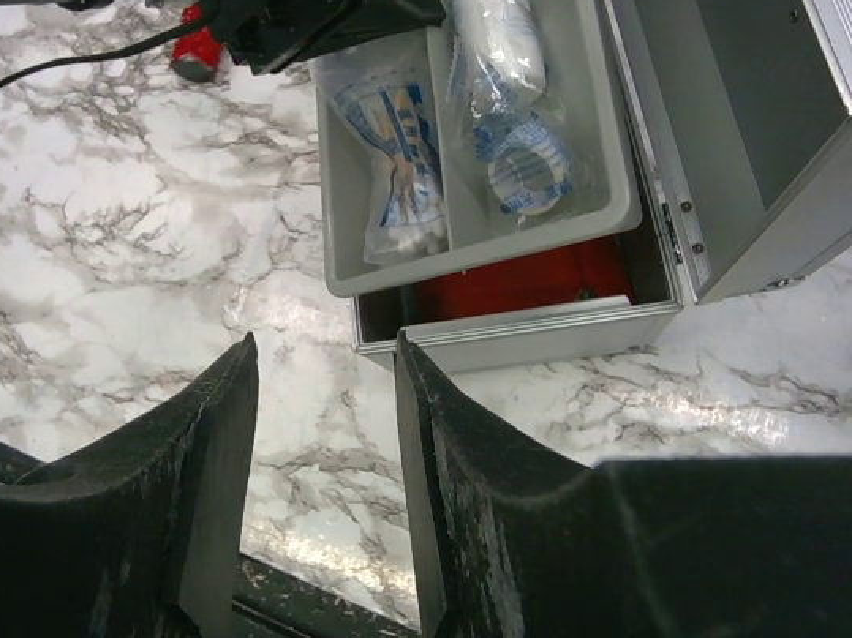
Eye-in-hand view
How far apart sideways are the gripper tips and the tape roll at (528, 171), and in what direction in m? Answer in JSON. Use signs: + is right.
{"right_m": 0.077}

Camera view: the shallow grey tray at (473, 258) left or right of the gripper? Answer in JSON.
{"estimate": "right"}

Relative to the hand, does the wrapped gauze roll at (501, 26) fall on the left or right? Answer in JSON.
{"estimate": "right"}

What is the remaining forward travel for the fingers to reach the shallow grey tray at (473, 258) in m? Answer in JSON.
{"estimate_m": 0.079}

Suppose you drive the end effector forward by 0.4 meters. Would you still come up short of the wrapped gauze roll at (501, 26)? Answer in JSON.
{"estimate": false}

